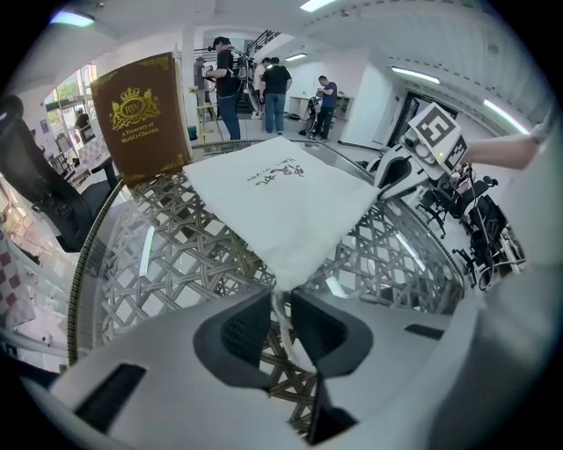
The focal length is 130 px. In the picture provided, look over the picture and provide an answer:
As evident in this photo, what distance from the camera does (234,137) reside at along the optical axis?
6.705ft

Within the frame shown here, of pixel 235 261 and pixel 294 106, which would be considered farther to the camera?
pixel 294 106

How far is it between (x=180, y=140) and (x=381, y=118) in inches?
218.29

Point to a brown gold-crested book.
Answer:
(142, 115)

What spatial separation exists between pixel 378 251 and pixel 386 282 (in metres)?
0.047

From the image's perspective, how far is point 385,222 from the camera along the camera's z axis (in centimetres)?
20.9

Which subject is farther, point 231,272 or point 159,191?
point 159,191

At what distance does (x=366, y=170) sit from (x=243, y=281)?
407 mm

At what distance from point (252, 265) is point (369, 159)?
406.0 cm

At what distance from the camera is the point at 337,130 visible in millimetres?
3175

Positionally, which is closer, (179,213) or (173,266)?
(173,266)

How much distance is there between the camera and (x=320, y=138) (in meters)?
3.260

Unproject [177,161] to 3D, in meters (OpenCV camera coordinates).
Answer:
(-0.210, -0.128, 0.217)

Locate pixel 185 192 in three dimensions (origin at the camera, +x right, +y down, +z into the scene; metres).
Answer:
(-0.164, -0.054, 0.198)

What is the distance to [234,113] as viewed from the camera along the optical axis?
1761 mm

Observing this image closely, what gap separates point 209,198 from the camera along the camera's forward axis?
0.181 metres

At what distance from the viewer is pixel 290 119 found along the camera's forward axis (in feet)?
11.970

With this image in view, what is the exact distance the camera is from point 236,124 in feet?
6.220
